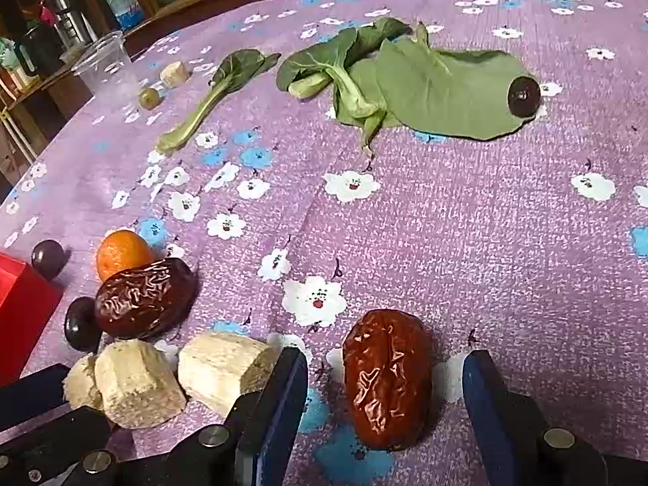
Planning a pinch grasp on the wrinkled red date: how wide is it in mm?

roughly 26 mm

